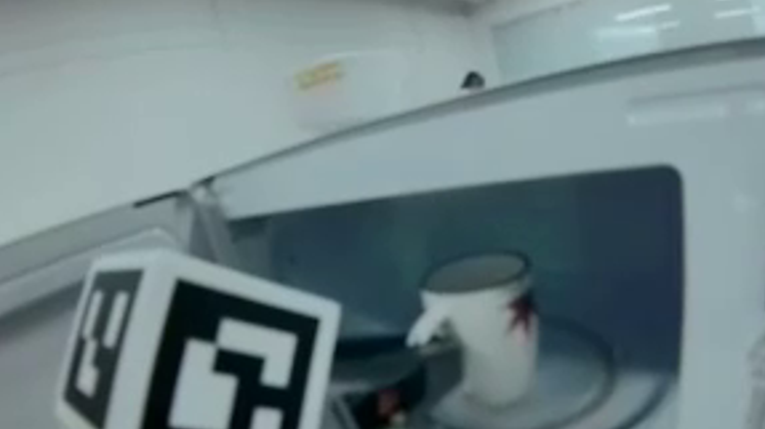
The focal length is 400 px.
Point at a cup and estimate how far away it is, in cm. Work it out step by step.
Position in the image: (481, 323)
Edges: (409, 331), (537, 331)
Apparent size = 537 − 409 = 128 px
Physical size ≈ 8.3 cm
Depth = focal length × physical size ÷ apparent size = 400 × 8.3 ÷ 128 = 25.9 cm
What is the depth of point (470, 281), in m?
0.256
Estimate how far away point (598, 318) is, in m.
0.346
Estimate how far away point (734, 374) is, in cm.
11.3
